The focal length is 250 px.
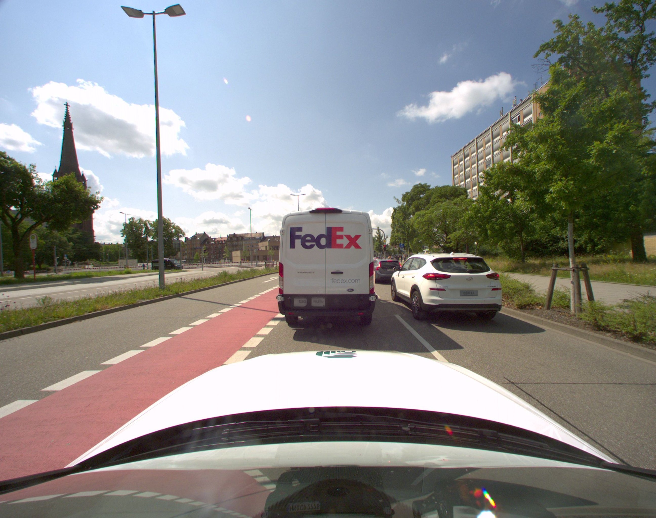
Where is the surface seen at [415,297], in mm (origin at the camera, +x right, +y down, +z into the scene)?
(2084, 990, 6139)

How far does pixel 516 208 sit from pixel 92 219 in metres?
34.2

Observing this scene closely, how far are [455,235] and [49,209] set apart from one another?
3918 centimetres

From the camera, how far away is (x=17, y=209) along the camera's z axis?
22397mm

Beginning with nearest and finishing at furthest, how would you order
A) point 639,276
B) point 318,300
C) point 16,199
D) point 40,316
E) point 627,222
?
point 318,300 < point 40,316 < point 639,276 < point 627,222 < point 16,199

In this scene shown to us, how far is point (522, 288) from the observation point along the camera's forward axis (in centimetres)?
714

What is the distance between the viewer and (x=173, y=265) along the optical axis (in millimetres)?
44741

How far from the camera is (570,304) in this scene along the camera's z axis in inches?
222

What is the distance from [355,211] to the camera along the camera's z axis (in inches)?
198

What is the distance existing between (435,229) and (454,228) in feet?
12.3

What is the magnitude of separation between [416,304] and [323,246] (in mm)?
2806

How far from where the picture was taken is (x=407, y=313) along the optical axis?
6.79m

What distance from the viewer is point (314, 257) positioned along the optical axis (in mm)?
4930

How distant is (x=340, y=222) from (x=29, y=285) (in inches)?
966

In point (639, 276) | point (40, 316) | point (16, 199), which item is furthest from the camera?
point (16, 199)

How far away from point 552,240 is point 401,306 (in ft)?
91.0

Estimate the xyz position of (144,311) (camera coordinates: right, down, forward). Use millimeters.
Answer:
(-5603, 1598, 7298)

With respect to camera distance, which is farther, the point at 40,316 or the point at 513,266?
the point at 513,266

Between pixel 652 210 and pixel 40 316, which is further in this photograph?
pixel 652 210

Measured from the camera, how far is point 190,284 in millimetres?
12718

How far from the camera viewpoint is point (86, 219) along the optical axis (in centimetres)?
2423

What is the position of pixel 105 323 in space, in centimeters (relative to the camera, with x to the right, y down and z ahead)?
(-545, 157, 589)

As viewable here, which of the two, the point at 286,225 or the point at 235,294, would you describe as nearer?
the point at 286,225
